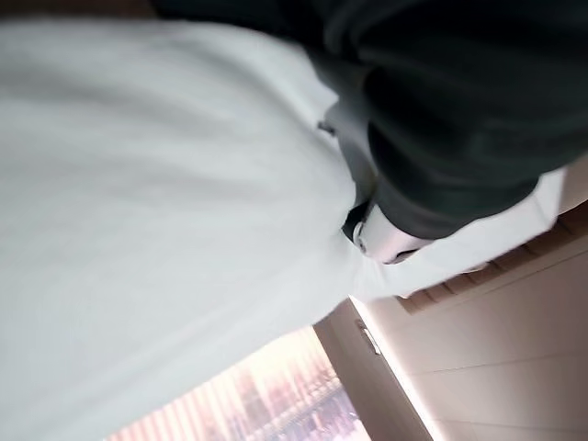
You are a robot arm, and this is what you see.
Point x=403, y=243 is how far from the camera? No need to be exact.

23 centimetres

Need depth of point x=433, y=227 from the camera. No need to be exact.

20 centimetres

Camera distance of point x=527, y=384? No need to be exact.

112 centimetres

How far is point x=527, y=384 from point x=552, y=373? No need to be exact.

12 centimetres

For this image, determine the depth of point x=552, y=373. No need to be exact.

104 centimetres

